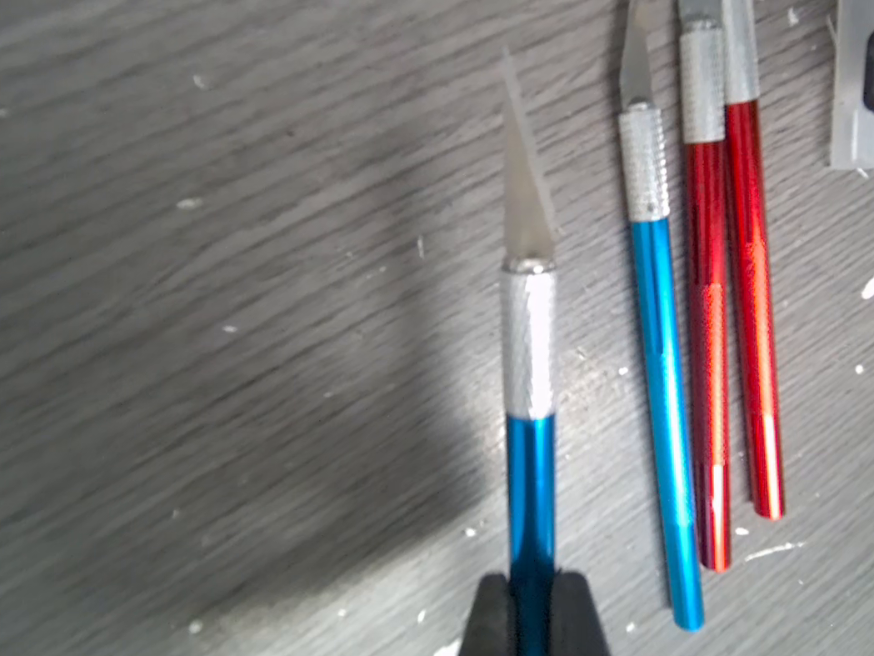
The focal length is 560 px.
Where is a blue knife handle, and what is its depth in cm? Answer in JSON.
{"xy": [649, 235], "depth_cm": 11.1}
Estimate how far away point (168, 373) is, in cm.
8.8
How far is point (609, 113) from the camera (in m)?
0.109
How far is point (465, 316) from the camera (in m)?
0.105
